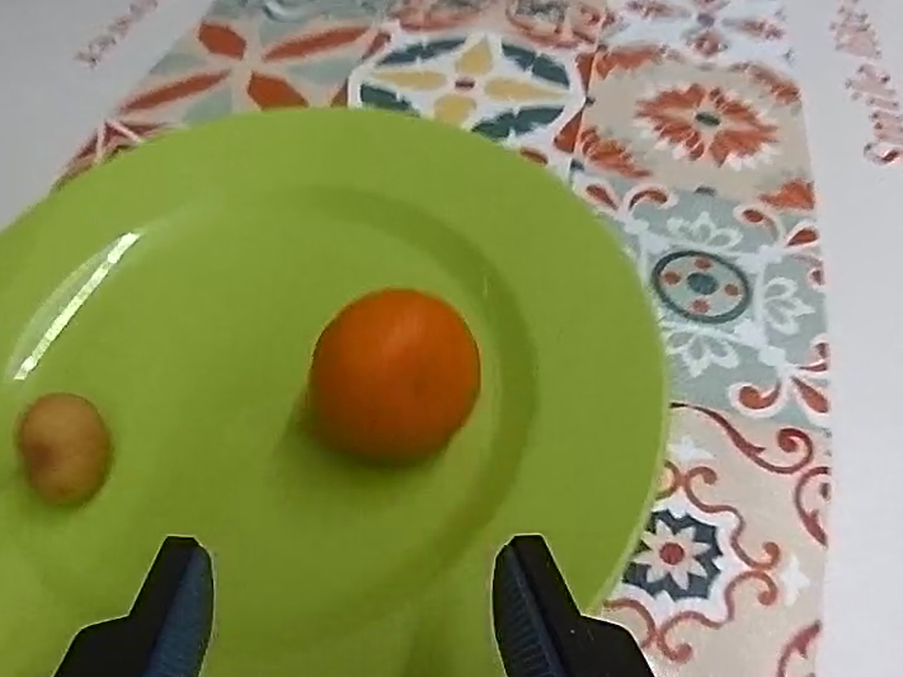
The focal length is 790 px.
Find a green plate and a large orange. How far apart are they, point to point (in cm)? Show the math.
Green plate: pixel (175, 282), depth ≈ 24.4 cm
Large orange: pixel (394, 380), depth ≈ 18.0 cm
Offset across the image ≈ 7.1 cm
Depth offset = 24.4 − 18.0 = 6.4 cm
Total distance = √(offset across the image² + depth offset²) = √(7.1² + 6.4²) = 9.6 cm
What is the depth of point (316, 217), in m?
0.252
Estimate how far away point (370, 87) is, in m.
0.311
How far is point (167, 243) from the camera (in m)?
0.254
